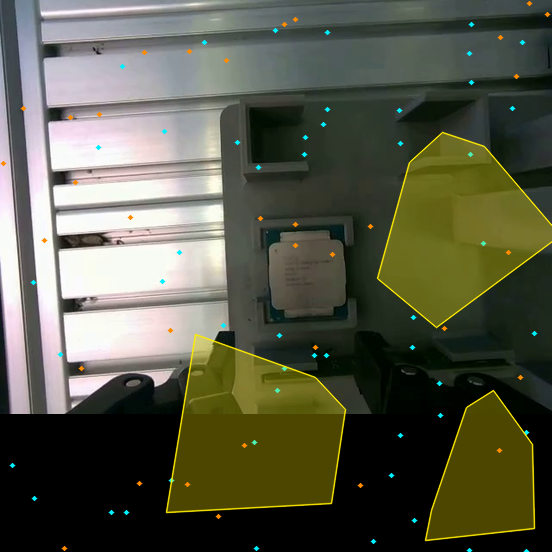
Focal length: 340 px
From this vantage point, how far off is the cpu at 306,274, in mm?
193
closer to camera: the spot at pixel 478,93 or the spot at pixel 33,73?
spot at pixel 478,93
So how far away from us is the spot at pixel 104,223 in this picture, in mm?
212
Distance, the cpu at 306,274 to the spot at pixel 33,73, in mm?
207
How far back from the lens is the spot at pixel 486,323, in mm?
211
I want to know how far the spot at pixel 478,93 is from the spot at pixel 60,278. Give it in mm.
260
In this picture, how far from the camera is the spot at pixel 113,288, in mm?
212
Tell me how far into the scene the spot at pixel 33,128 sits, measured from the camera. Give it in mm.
209
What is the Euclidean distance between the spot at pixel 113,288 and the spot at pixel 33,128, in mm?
111
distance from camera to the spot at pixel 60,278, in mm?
210
